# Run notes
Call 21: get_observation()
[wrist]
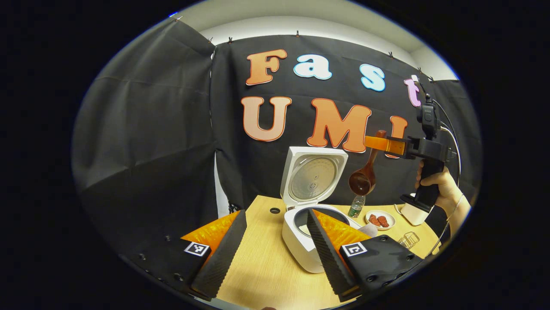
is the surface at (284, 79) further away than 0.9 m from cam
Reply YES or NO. NO
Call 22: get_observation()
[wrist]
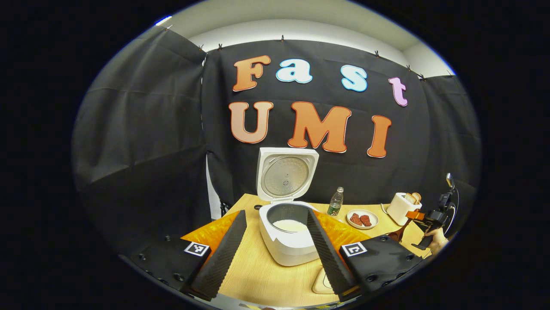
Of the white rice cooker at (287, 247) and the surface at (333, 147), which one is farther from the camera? The surface at (333, 147)
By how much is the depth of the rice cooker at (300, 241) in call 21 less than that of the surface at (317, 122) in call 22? 0.452 m
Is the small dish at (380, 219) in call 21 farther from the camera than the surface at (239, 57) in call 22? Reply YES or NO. NO
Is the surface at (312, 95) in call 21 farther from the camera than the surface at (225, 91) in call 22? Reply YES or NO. NO
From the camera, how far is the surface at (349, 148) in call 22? About 0.766 m
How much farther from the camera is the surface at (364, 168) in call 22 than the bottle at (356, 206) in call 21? 0.242 m
